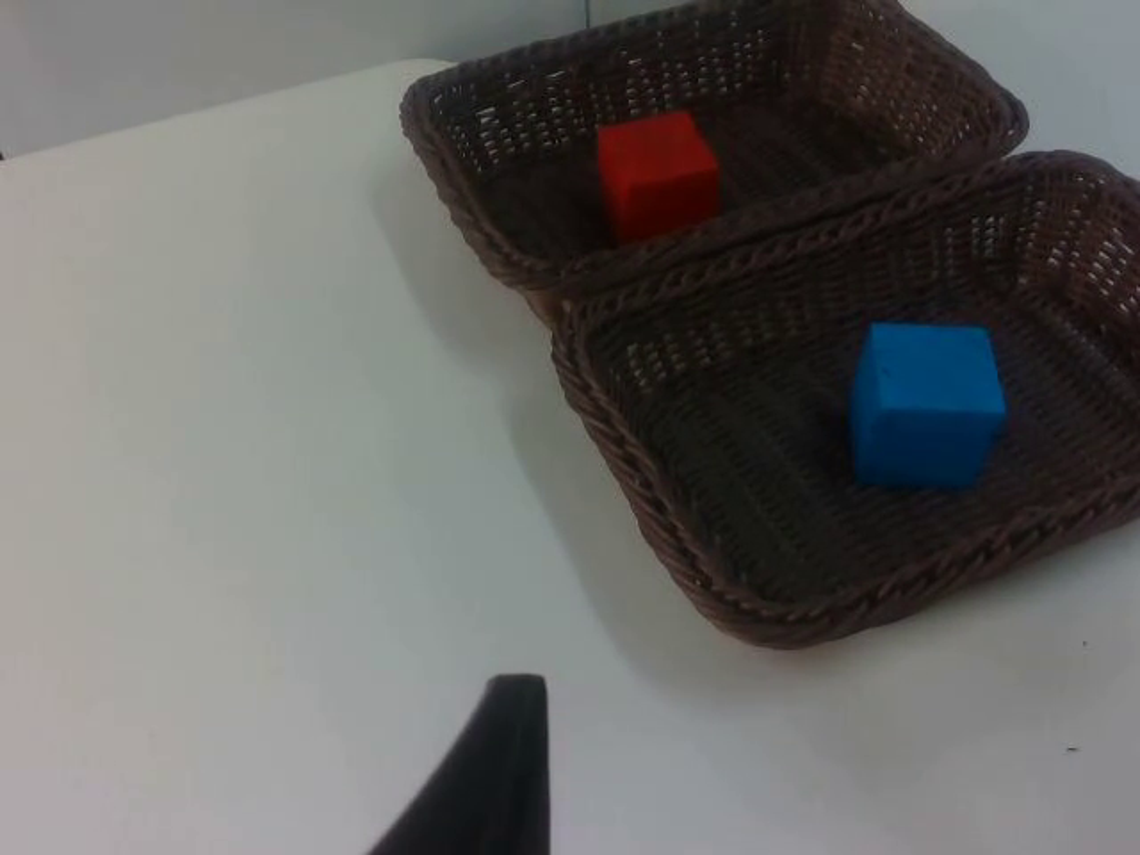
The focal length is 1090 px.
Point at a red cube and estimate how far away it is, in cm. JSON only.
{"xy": [658, 173], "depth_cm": 53.9}
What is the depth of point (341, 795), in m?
0.41
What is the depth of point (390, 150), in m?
0.68
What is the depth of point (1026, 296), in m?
0.55
